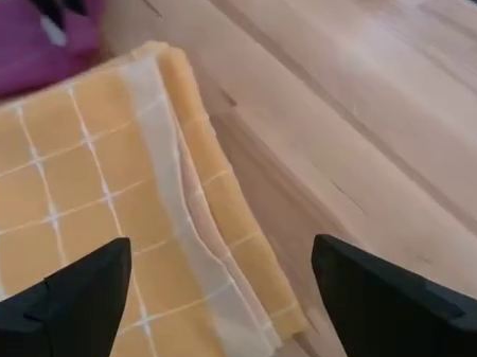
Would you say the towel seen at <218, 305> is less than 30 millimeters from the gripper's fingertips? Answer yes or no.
no
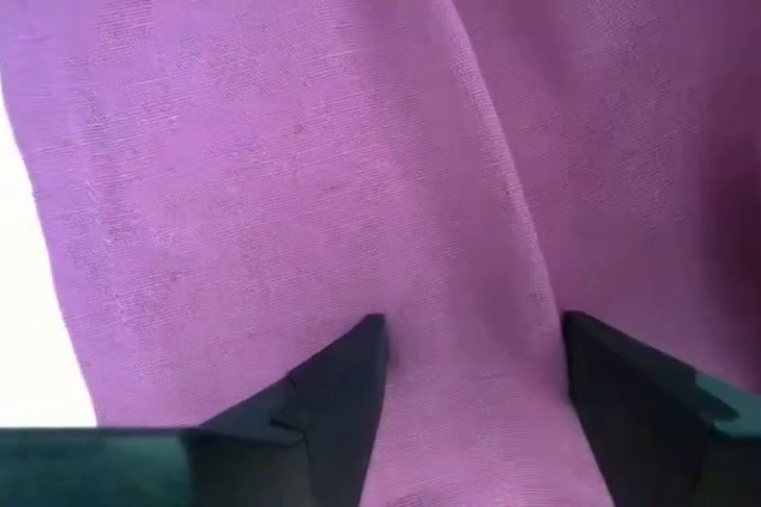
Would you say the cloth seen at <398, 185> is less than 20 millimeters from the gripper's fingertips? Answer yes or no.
no
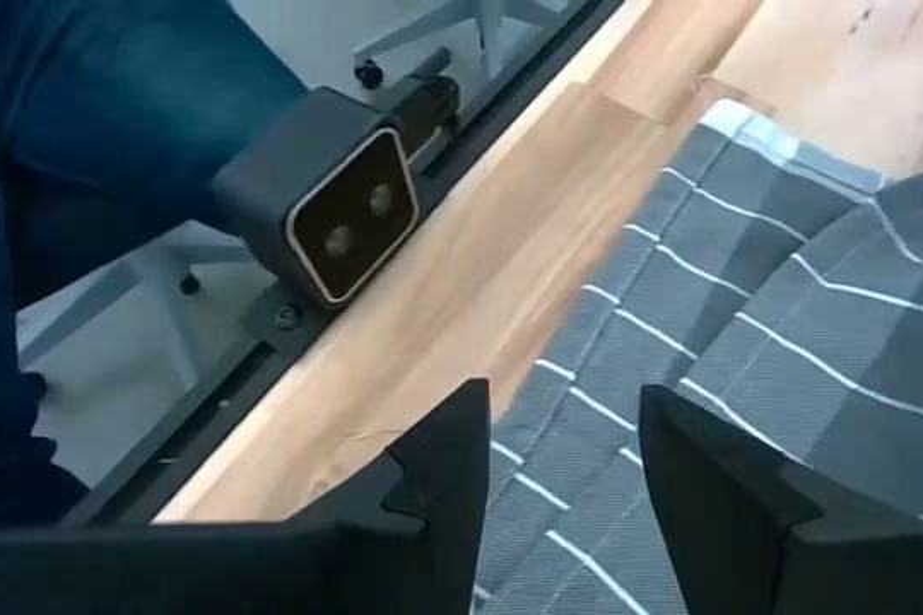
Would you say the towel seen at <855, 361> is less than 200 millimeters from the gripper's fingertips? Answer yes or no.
yes
